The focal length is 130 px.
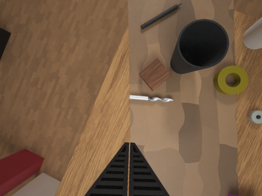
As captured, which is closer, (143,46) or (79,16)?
(143,46)

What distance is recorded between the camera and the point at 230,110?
0.305 metres

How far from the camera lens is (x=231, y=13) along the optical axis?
306mm

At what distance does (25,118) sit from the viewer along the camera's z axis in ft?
4.454

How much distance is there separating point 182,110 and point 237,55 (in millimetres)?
181

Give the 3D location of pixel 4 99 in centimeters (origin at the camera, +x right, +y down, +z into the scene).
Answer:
(-133.1, 1.8, 138.0)

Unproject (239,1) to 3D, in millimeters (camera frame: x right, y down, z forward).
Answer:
(989, -874, 1182)

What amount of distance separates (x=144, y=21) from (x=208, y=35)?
16.1 cm

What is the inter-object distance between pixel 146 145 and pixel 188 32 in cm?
25.8

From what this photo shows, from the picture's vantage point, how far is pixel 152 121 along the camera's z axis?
0.320 meters

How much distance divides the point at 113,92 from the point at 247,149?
0.344m

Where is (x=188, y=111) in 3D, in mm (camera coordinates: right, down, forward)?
(138, 31, 313)

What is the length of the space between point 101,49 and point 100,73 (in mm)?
238

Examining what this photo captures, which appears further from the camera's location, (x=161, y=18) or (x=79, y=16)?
(x=79, y=16)

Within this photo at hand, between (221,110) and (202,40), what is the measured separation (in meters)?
0.167

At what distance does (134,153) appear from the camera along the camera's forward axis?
0.392ft

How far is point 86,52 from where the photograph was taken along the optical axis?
1305 millimetres

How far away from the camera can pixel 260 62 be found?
0.991 feet

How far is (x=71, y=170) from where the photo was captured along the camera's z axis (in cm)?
34.0

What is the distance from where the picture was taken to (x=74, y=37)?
4.317ft
